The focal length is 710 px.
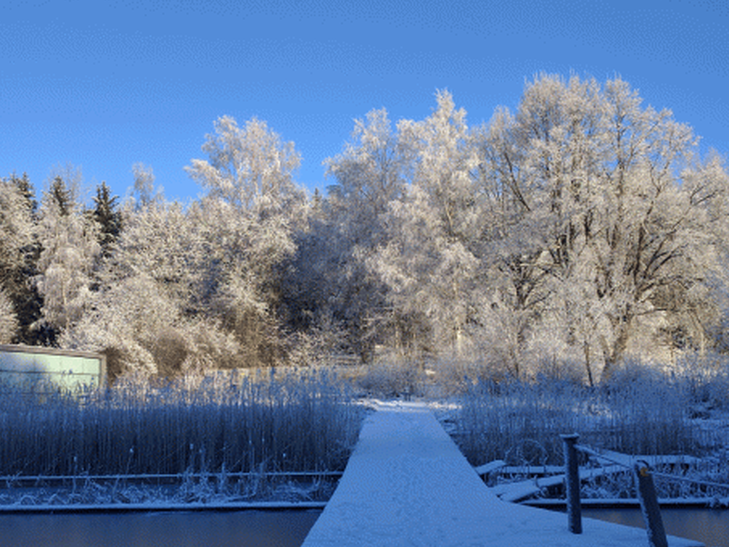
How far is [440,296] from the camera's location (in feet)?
68.7

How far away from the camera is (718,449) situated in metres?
7.25

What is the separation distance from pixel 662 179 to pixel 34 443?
17.7 m

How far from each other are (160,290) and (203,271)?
1.72m

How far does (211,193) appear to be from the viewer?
25.2 meters

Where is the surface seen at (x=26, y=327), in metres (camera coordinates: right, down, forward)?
(-13.83, 2.20, 28.00)

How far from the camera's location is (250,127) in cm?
2576

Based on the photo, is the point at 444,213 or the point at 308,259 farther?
the point at 308,259

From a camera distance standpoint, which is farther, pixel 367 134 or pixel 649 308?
pixel 367 134

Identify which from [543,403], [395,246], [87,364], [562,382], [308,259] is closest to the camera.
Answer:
[543,403]

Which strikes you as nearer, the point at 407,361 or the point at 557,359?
the point at 557,359

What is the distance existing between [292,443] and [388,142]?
18424 mm

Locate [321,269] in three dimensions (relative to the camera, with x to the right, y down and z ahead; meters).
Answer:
(-1.54, -0.14, 24.69)

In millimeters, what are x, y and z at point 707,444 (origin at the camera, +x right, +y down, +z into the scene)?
(3530, 1779, 7602)

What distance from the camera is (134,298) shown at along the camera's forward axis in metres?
22.2

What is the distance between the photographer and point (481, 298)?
1969cm

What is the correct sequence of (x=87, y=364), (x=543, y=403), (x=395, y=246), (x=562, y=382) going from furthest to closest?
(x=395, y=246)
(x=87, y=364)
(x=562, y=382)
(x=543, y=403)

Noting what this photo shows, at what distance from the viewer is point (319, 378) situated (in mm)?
9428

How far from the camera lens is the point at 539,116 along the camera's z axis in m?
20.2

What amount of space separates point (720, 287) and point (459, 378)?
766cm

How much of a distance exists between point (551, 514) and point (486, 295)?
16.0 m

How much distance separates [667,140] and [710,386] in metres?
9.67

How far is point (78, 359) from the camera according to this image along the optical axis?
17.4 meters
